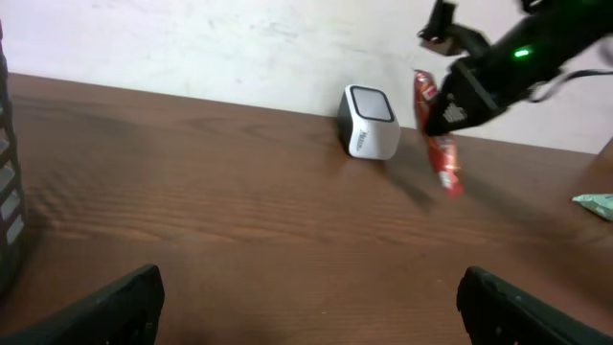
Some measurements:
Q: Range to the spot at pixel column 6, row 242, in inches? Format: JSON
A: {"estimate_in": 8.1}
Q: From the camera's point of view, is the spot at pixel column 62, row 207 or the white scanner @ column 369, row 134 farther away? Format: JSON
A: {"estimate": "white scanner @ column 369, row 134"}
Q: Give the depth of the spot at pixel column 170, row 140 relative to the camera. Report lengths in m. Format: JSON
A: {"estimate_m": 0.431}
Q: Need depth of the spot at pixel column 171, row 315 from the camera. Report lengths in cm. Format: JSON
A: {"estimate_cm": 23.7}
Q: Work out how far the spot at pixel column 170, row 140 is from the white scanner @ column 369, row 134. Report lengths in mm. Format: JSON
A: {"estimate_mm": 293}
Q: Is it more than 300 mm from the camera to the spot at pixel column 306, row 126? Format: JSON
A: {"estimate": true}
